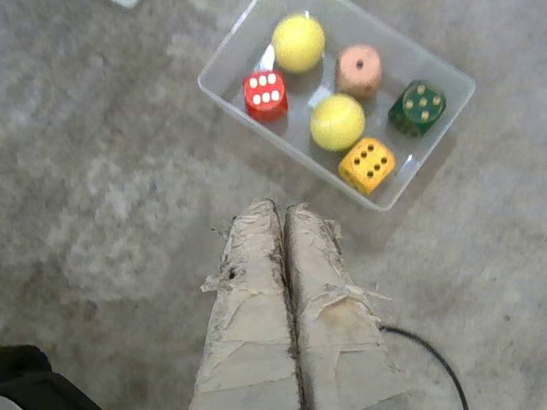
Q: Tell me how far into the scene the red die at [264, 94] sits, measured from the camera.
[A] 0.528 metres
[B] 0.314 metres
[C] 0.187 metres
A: [A]
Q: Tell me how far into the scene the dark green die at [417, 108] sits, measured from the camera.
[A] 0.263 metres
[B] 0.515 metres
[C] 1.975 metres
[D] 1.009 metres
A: [B]
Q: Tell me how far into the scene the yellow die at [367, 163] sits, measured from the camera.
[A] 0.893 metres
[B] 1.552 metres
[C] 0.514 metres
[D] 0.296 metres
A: [C]
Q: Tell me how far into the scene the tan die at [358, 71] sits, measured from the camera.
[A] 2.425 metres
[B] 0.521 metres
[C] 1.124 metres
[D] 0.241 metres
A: [B]
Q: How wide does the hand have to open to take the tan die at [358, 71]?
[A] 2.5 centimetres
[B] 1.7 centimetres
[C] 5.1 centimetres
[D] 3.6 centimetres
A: [C]
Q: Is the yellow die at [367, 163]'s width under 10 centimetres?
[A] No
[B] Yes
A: [B]
